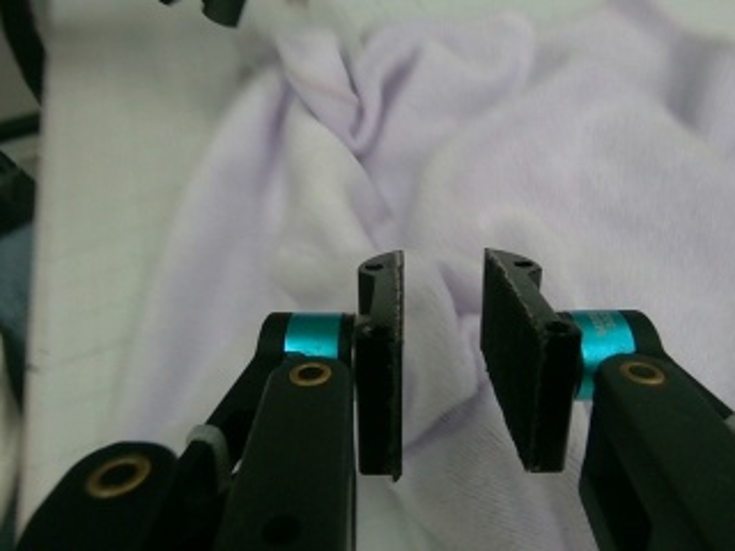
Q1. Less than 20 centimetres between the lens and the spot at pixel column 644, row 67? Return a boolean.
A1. false

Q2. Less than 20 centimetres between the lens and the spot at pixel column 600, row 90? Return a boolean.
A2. false

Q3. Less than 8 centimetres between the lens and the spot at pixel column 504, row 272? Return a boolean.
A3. false

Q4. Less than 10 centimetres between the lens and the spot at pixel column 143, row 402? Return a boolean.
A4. false

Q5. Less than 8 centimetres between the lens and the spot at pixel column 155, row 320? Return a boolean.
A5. false

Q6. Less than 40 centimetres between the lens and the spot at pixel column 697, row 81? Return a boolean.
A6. true

